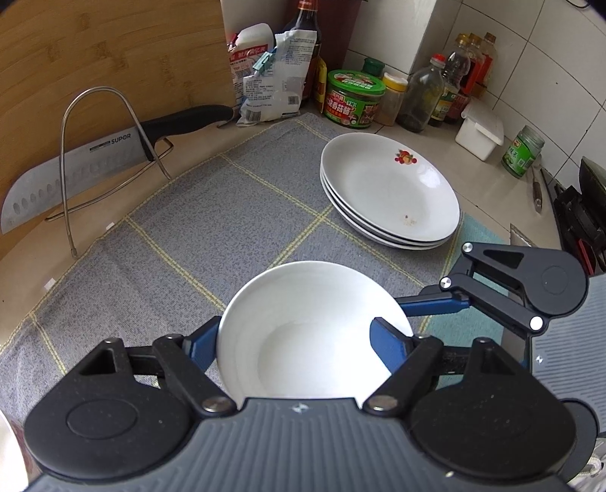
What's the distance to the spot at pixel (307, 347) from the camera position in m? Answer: 0.159
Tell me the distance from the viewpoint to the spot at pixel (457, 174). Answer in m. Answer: 0.447
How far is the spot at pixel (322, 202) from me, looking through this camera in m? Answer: 0.330
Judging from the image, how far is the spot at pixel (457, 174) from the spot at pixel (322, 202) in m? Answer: 0.300
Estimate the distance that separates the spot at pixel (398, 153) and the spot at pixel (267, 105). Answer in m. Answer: 0.206
